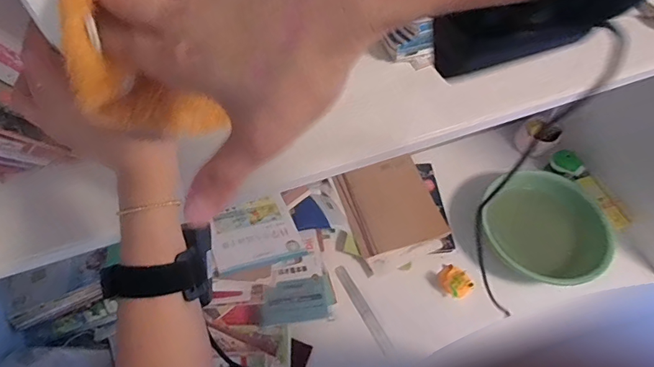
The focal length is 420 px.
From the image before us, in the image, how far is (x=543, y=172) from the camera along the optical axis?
111.5 cm

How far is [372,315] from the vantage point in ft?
3.320

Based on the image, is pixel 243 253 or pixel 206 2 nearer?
pixel 206 2

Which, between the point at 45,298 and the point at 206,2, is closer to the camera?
the point at 206,2

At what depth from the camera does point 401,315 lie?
1009 millimetres

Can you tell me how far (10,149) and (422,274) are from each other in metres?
0.875

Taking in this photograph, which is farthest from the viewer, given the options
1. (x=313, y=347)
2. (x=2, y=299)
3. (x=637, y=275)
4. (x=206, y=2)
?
(x=637, y=275)

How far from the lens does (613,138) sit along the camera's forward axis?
3.333ft

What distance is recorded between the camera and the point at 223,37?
6.19 inches

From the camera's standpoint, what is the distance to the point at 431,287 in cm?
102.2

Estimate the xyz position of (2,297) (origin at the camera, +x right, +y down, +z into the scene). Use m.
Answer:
(-0.621, 0.220, 0.752)

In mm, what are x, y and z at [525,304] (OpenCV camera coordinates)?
(450, 275, 1033)

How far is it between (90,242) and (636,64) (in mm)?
713

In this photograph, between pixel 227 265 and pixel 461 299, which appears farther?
pixel 461 299

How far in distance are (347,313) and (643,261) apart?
728 millimetres

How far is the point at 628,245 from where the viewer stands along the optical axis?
1.112 meters

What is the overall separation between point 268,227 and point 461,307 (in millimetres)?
493

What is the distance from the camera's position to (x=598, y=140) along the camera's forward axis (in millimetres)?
1050

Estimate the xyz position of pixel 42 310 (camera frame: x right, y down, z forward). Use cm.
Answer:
(-56.3, 25.3, 78.7)

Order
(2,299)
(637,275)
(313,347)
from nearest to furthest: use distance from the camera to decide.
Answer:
(2,299) < (313,347) < (637,275)

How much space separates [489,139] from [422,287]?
475 millimetres

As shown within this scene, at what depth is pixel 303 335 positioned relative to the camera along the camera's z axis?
961mm

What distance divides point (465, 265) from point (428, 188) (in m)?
0.209
